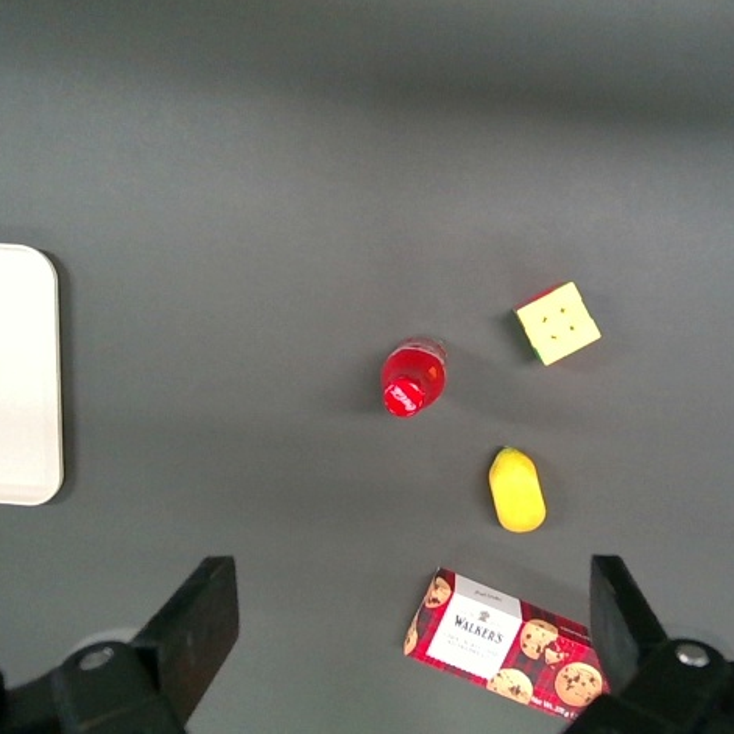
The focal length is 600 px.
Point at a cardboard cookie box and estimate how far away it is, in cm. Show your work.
Position in the image: (477, 633)
Opposite edges: (495, 691), (531, 604)
Span in pixels = √((531 - 495)² + (691 - 604)²) = 94 px
Physical span ≈ 9.0 cm
Depth = focal length · physical span / span in pixels = 600 · 9.0 / 94 = 57.4 cm
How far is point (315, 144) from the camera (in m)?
0.570
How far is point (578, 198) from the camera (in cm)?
57.1
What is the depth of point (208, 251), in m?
0.587
